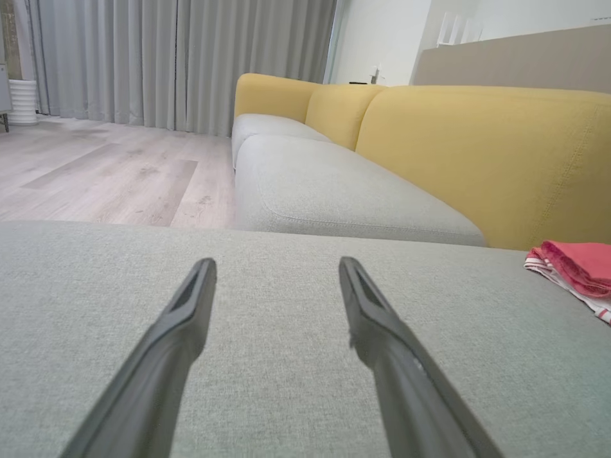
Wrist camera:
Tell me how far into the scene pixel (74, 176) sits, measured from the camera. 151.1 cm.
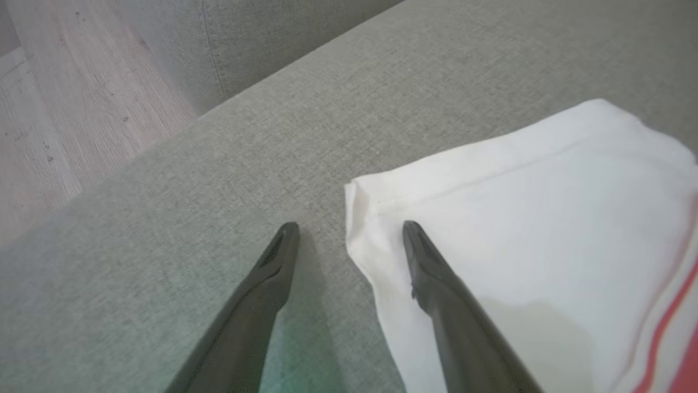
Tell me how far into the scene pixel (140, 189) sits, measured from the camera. 12.0 cm.
